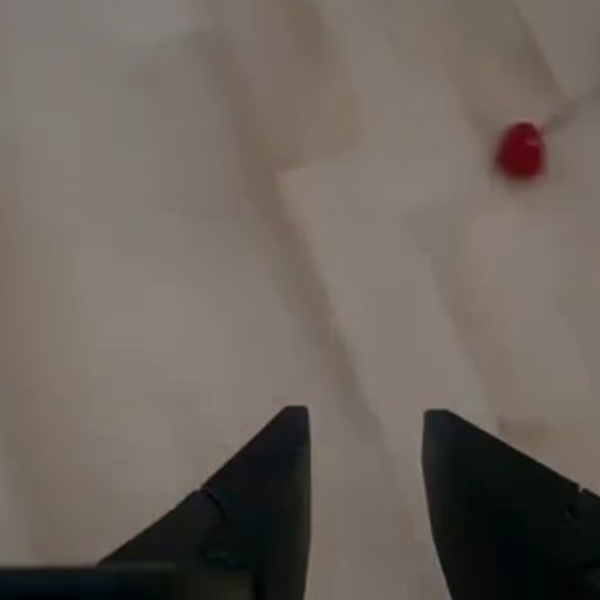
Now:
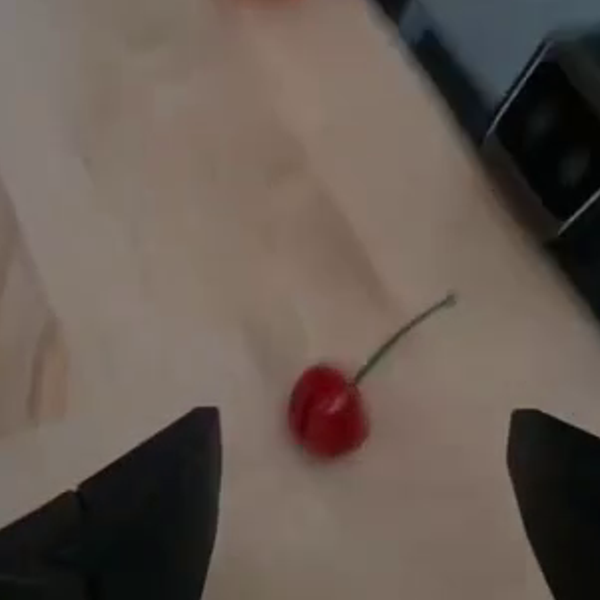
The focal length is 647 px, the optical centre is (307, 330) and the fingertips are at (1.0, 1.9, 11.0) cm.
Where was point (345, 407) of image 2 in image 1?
[537, 146]
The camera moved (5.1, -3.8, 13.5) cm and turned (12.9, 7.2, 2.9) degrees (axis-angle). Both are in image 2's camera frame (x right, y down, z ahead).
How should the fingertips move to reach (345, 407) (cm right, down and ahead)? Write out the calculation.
Match in image 1: (537, 146)
Lens distortion: small
Corrected for the turn = (537, 146) rotated by (-12.9, -7.2, -2.9) degrees = (437, 292)
Disparity in y = 292 - 407 = -115 px
Pixels from centre = 292 - 330 = -38 px
Depth = (focal length * move down - pixels from centre * move ahead) / disparity = (647 * (-3.8) - (-38) * 13.5) / (-115) = (-2458.6 - (-513)) / (-115) = -1945.6 / (-115) = 16.9 cm
Right of the camera = (x - centre x) * depth / focal length = (345 - 307) * 16.9 / 647 = 1.0 cm
Down from the camera = (y - centre y) * depth / focal length = (407 - 330) * 16.9 / 647 = 2.0 cm
Offset = (right, down, depth) - fingertips = (1.0, 2.0, 16.9) - (1.0, 1.9, 11.0) = (0.0, 0.1, 5.9) cm
Would the fingertips close on that exact spot? no
